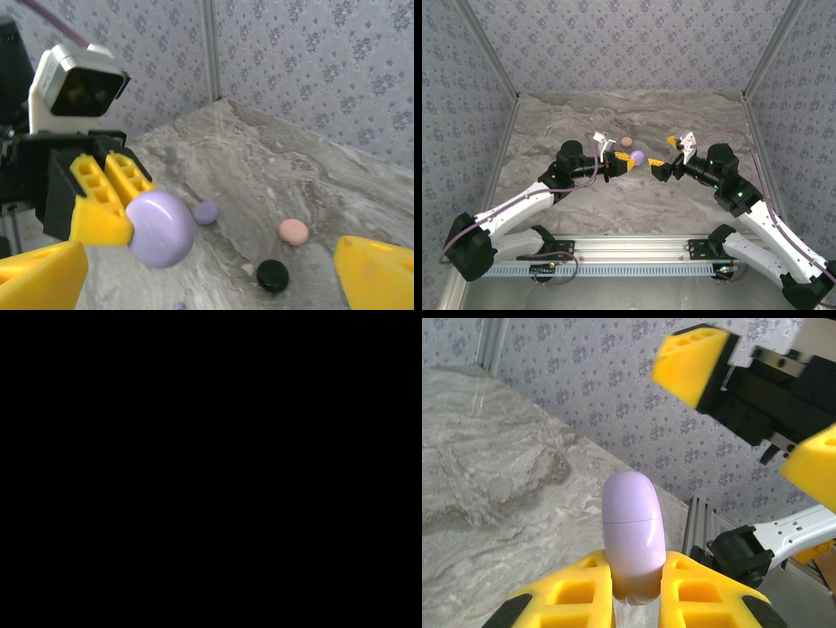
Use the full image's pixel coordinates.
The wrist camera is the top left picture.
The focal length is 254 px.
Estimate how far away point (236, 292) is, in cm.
38.3
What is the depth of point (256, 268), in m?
0.392
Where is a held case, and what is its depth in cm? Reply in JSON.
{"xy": [161, 228], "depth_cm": 14.4}
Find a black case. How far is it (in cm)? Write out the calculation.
Location: (272, 275)
Opposite edges: (261, 287), (284, 265)
Size in pixels = sqrt((284 - 261)^2 + (287 - 265)^2) = 32 px
Physical size ≈ 4.8 cm
Distance from the camera = focal length * physical size / size in pixels = 254 * 4.8 / 32 = 38.1 cm
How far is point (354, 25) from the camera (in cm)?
52.0
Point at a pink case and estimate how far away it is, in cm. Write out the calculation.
Location: (293, 230)
Opposite edges: (278, 232), (308, 232)
Size in pixels = 308 - 278 = 30 px
Physical size ≈ 5.1 cm
Distance from the camera = focal length * physical size / size in pixels = 254 * 5.1 / 30 = 43.2 cm
